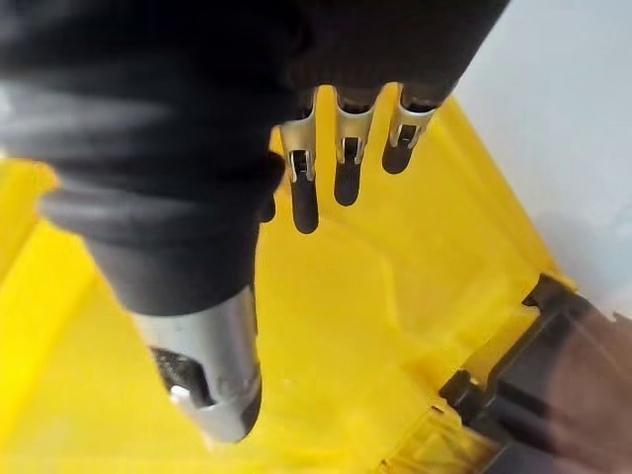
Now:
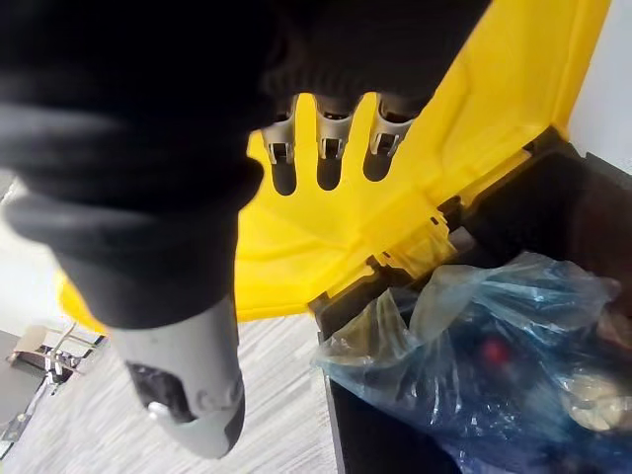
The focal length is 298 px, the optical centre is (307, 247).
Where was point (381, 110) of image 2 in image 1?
on the gripper
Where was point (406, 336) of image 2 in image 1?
out of view
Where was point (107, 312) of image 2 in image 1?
on the gripper
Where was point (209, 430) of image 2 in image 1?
on the gripper
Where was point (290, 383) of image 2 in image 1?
out of view
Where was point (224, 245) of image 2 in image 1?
on the gripper
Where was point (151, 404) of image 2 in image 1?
on the gripper
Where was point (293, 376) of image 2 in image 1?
out of view
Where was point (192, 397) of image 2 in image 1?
on the gripper
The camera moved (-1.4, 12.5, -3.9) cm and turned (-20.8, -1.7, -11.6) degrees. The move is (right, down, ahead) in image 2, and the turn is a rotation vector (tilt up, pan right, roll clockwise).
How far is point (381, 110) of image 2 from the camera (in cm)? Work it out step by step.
Same point in image 1: it moves with the camera, so can't triangulate
Depth by eye: about 11.8 cm
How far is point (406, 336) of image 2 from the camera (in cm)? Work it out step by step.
Same point in image 1: out of view, so can't triangulate
Depth by eye: about 29.2 cm
